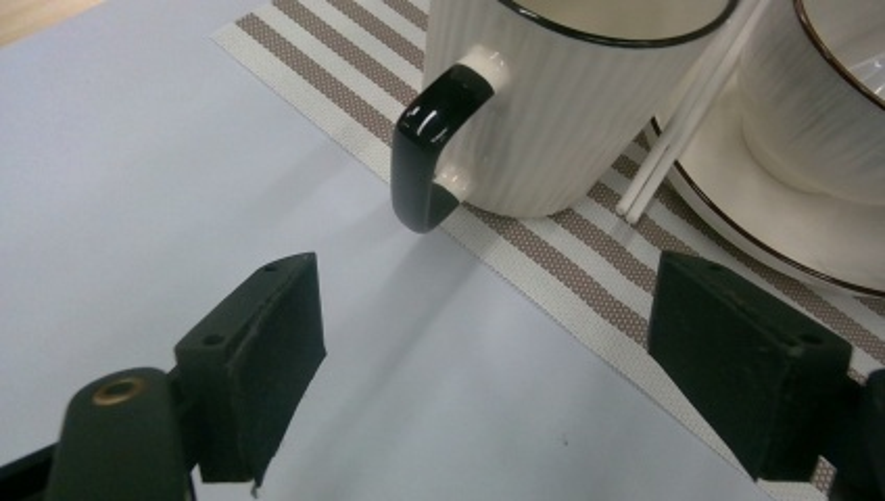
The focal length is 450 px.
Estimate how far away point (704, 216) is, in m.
0.183
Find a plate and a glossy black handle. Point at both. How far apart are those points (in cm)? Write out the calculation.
Plate: pixel (812, 234), depth ≈ 20.7 cm
Glossy black handle: pixel (456, 94), depth ≈ 11.5 cm
Offset across the image ≈ 17.1 cm
Depth offset = 20.7 − 11.5 = 9.2 cm
Total distance = √(offset across the image² + depth offset²) = √(17.1² + 9.2²) = 19.4 cm
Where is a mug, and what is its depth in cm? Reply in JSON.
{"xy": [554, 72], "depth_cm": 11.9}
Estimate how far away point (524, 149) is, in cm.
14.8
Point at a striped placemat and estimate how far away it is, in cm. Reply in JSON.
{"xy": [332, 51], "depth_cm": 22.4}
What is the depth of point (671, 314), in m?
0.076
